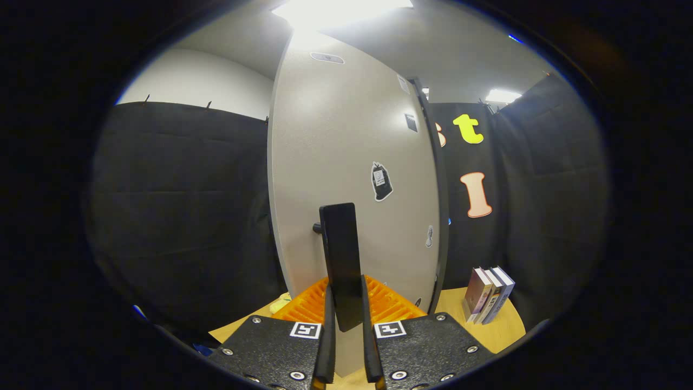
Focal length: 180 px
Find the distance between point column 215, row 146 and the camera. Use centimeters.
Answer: 86.5 cm from the camera.
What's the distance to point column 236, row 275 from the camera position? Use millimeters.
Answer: Approximately 848 mm.
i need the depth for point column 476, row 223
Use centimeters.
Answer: It's 90.4 cm away.
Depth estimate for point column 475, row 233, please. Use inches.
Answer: 35.5 in from the camera.
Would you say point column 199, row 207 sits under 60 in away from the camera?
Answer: yes
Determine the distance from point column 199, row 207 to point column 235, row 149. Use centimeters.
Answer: That's roughly 53.1 cm.
